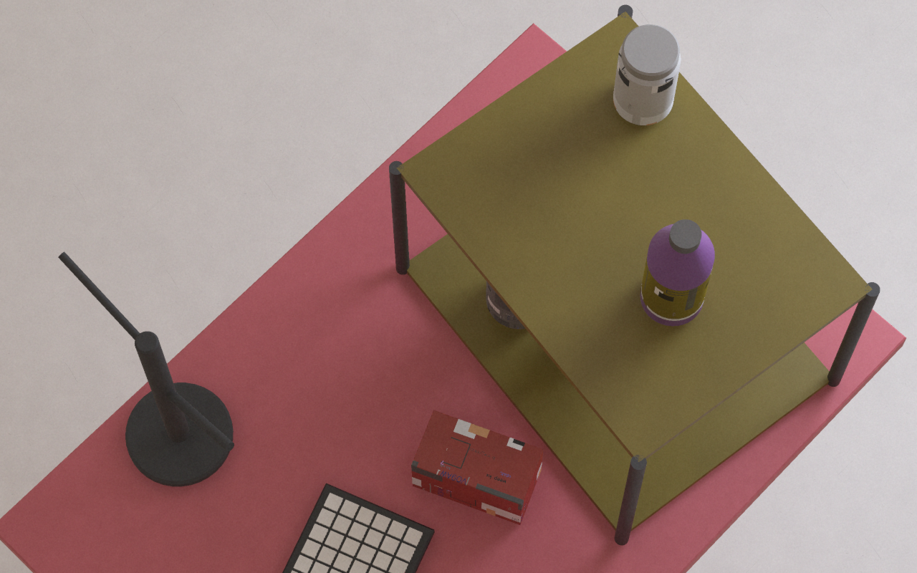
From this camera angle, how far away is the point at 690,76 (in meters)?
3.816

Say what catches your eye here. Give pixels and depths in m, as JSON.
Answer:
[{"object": "box", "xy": [476, 467], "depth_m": 2.502}, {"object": "jar", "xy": [647, 74], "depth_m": 2.331}]

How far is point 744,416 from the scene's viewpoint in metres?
2.594

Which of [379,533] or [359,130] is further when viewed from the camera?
[359,130]

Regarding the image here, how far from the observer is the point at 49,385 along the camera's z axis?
3620 mm

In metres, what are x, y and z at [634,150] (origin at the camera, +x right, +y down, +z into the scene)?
(0.182, -0.141, 2.426)

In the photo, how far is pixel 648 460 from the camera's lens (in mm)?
2575

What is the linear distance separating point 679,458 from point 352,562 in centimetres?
37.6

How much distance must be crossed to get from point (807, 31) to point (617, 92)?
1513mm

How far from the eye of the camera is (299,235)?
3.714 m

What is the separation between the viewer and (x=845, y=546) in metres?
3.521

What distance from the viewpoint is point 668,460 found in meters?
2.575

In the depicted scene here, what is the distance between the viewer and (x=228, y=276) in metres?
3.687

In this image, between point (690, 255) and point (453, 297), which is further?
point (453, 297)

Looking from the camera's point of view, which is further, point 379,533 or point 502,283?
point 379,533

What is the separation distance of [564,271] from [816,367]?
0.391m

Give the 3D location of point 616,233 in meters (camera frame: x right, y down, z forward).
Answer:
(0.161, -0.054, 2.391)

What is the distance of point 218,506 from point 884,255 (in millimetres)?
1494
